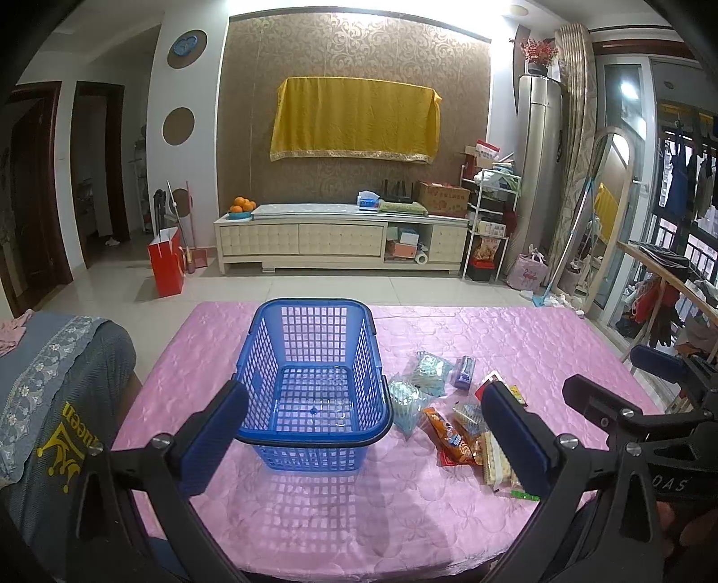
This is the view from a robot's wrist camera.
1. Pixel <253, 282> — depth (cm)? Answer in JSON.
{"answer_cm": 163.4}
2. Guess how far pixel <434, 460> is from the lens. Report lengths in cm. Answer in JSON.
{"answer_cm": 32.6}
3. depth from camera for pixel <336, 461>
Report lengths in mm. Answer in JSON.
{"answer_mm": 279}
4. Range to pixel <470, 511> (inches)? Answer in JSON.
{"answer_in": 9.9}
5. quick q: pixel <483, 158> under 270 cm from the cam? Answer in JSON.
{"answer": true}
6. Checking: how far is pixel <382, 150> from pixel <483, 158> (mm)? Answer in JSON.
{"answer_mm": 721}
